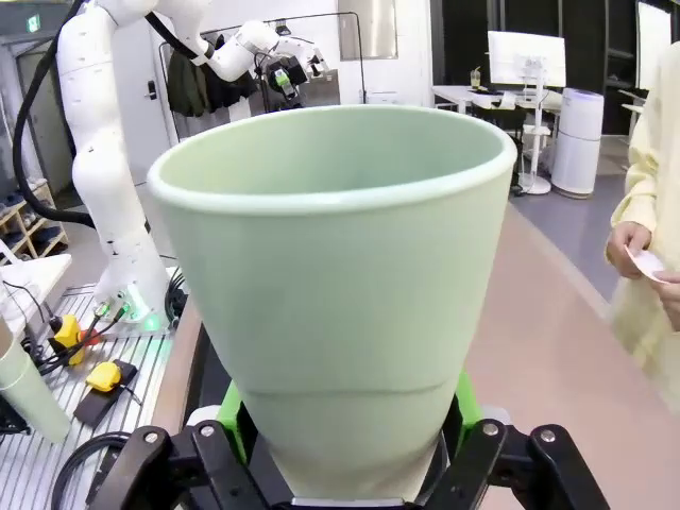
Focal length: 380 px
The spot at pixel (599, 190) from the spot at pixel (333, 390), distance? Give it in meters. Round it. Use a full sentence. distance from the spot at pixel (599, 190) to the spot at pixel (333, 390) is roughly 3.7 m
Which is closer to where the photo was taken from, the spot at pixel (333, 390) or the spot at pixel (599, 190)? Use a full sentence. Looking at the spot at pixel (333, 390) and the spot at pixel (599, 190), the camera sits closer to the spot at pixel (333, 390).
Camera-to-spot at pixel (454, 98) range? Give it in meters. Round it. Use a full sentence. From the viewpoint of this photo, the spot at pixel (454, 98) is 2.8 m away.
